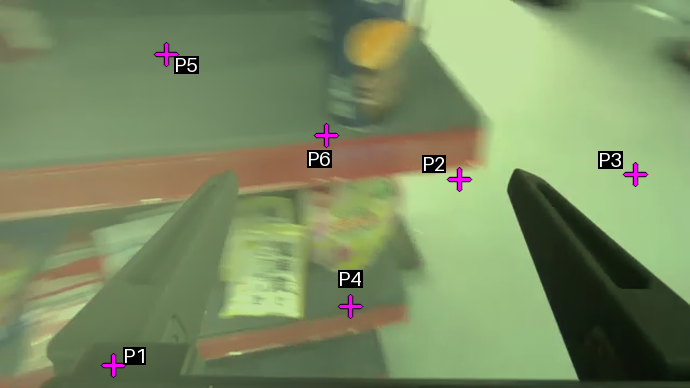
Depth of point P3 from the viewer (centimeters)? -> It's about 169.1 cm away.
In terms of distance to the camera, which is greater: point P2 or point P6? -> Probably point P2.
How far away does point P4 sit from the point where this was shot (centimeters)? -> Maybe 65.9 cm.
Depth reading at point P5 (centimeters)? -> It's roughly 40.1 cm from the lens.
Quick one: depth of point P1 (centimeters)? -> The camera is 6.1 cm from point P1.
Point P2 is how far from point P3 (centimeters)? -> The distance is about 90.3 cm.
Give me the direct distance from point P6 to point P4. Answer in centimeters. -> 43.8 cm
